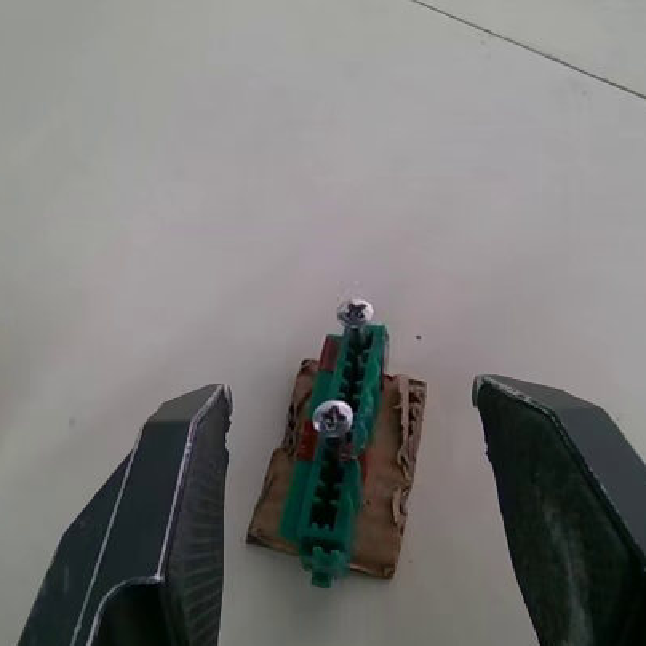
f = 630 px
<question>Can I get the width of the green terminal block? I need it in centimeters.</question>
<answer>1.2 cm</answer>
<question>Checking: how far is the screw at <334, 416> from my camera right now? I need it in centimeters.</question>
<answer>10.9 cm</answer>
